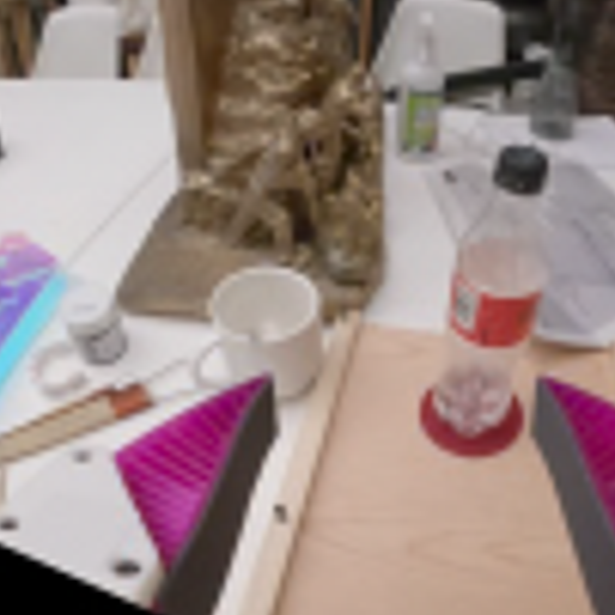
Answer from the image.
The round red coaster near (471, 441) is less than 80 centimetres from camera, true?
Answer: yes
Give me the depth of the white mug near (270, 319). [centimetres] Roughly is fine.
Answer: 50
I'd like the distance from the camera to pixel (496, 557). [centimetres] Roughly is fine.
Answer: 34
Where along the depth axis is the pale wooden board near (429, 557), counting from the camera, in centimetres? Roughly is fine.
Answer: 35
